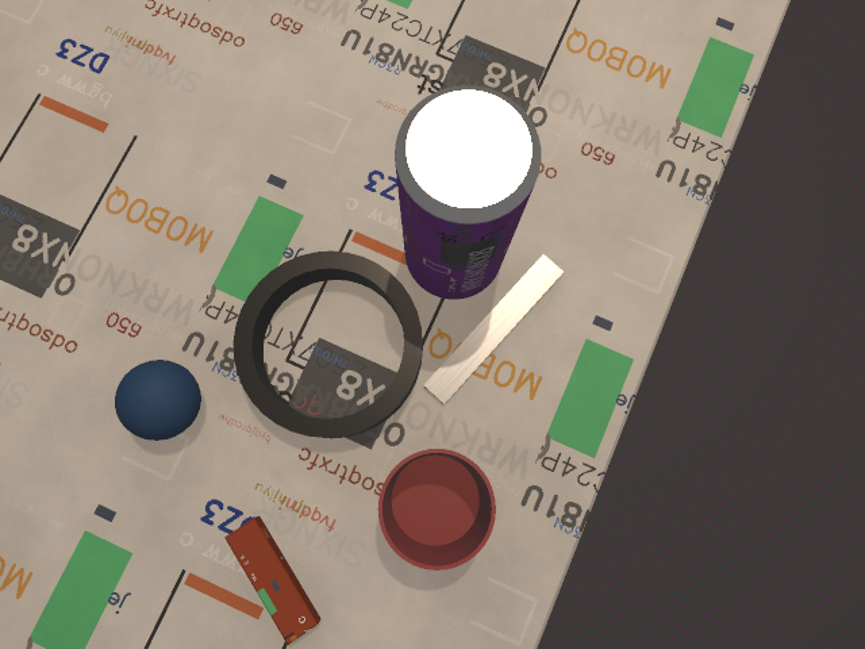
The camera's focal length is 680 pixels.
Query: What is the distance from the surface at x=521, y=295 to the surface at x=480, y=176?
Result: approx. 0.134 metres
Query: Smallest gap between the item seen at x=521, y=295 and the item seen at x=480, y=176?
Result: approx. 0.010 metres
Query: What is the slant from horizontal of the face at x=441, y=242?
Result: approx. 90°
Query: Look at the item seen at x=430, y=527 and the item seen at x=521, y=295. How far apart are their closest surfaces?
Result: approx. 0.024 metres
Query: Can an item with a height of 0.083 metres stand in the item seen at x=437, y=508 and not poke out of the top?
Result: no
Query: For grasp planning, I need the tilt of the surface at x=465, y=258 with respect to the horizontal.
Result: approx. 90°
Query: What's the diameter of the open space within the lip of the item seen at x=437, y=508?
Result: approx. 0.048 metres
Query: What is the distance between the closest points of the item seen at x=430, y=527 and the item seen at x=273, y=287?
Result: approx. 0.023 metres
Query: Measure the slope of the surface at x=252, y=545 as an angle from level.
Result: approx. 0°
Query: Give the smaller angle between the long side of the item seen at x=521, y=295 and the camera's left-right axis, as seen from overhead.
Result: approx. 48°
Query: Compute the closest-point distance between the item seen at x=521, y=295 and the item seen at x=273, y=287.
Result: approx. 0.004 metres
